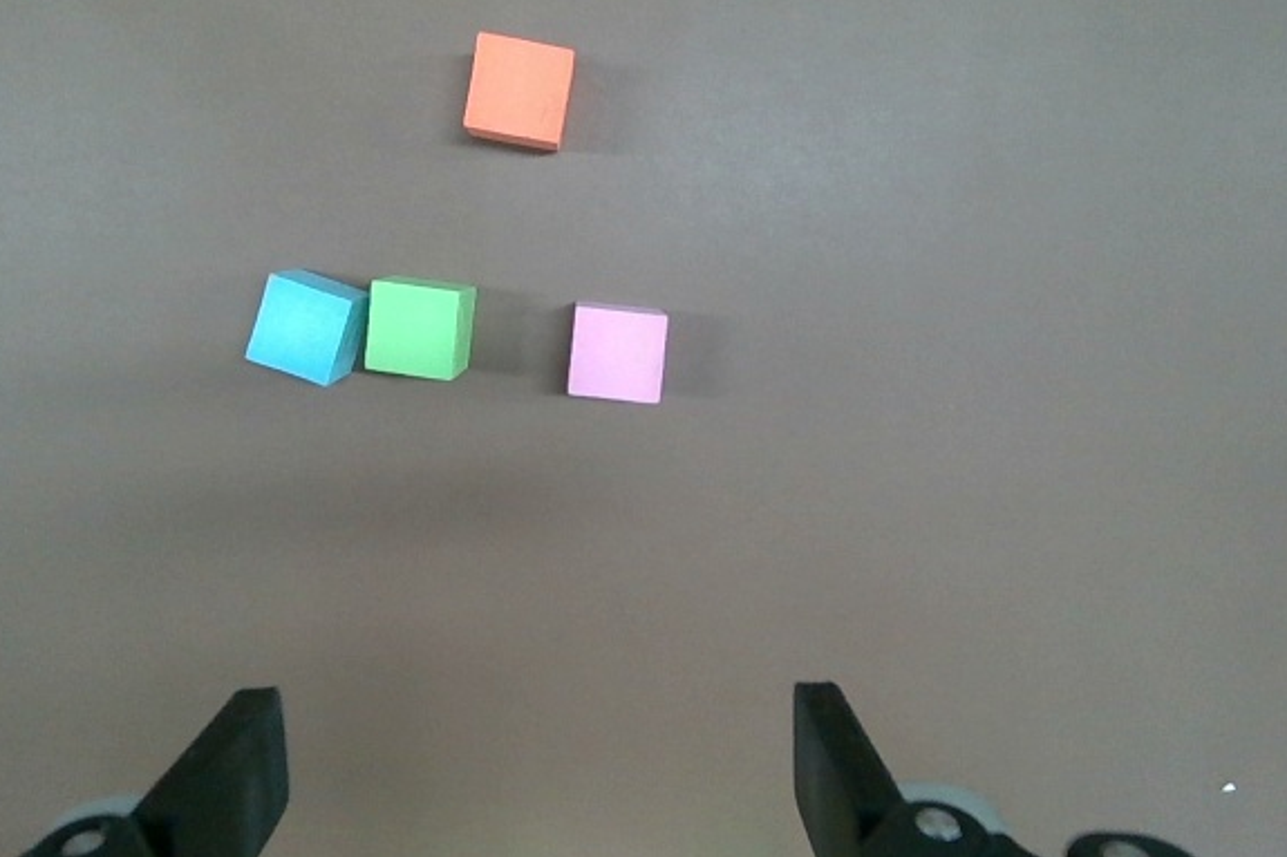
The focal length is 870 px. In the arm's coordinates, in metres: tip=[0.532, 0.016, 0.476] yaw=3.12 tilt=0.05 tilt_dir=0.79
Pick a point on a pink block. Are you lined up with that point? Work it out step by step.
Pink block: pixel (621, 343)
Where the gripper would land: (599, 373)
Offset right in the picture ≈ 0.015 m
Offset up in the picture ≈ 0.019 m
Picture right, in the arm's axes = (cos(yaw), sin(yaw)) = (cos(3.12), sin(3.12)) = (-1.000, 0.022)
Picture up, in the arm's axes = (-sin(yaw), cos(yaw)) = (-0.022, -1.000)
Move = offset right × picture right + offset up × picture up = 0.015 × (-1.000, 0.022) + 0.019 × (-0.022, -1.000) = (-0.015, -0.019) m
New position = tip + move = (0.532, 0.016) + (-0.015, -0.019) = (0.517, -0.003) m
Distance to move = √((-0.015)² + (-0.019)²) = 0.024 m
Lined up (within 0.02 m)? 0.024 ≥ 0.02, so no
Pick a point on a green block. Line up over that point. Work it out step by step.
Green block: pixel (421, 321)
Where the gripper would land: (599, 373)
Offset right in the picture ≈ -0.117 m
Offset up in the picture ≈ 0.036 m
Picture right, in the arm's axes = (cos(yaw), sin(yaw)) = (cos(3.12), sin(3.12)) = (-1.000, 0.022)
Picture up, in the arm's axes = (-sin(yaw), cos(yaw)) = (-0.022, -1.000)
Move = offset right × picture right + offset up × picture up = -0.117 × (-1.000, 0.022) + 0.036 × (-0.022, -1.000) = (0.116, -0.039) m
New position = tip + move = (0.532, 0.016) + (0.116, -0.039) = (0.648, -0.023) m
Distance to move = √(0.116² + (-0.039)²) = 0.122 m
Lined up before moving (within 0.02 m)? 0.122 ≥ 0.02, so no
